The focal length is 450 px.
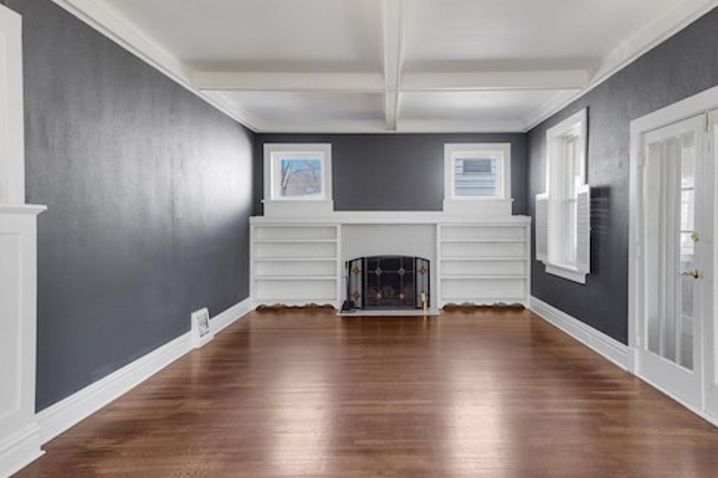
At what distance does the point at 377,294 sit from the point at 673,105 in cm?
461

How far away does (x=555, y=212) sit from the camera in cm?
547

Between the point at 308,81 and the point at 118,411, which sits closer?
the point at 118,411

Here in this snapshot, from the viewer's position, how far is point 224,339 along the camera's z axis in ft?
16.9

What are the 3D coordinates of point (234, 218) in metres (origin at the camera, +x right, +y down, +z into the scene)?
(-1.62, -0.28, 6.15)

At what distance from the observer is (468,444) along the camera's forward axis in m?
2.54

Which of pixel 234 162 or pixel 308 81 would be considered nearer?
pixel 308 81

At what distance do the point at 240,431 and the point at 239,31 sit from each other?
2937 millimetres

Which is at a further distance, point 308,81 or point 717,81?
point 308,81

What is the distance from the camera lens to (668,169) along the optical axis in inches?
124

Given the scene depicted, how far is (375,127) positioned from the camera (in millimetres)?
6668

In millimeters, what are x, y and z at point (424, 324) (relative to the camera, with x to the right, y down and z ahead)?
(842, 1079, 5696)

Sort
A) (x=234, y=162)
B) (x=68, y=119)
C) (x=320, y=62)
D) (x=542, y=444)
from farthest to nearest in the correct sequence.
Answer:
(x=234, y=162) → (x=320, y=62) → (x=68, y=119) → (x=542, y=444)

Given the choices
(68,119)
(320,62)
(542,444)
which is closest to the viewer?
(542,444)

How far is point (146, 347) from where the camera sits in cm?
392

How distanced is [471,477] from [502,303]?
478 centimetres

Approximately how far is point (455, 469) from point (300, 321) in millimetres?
3882

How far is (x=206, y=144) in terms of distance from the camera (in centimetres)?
516

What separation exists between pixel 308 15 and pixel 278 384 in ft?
9.17

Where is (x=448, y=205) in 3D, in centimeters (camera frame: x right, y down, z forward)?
(137, -52, 679)

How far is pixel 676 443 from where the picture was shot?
2.47 meters

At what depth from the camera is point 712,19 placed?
2655mm

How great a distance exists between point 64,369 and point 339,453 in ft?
5.81
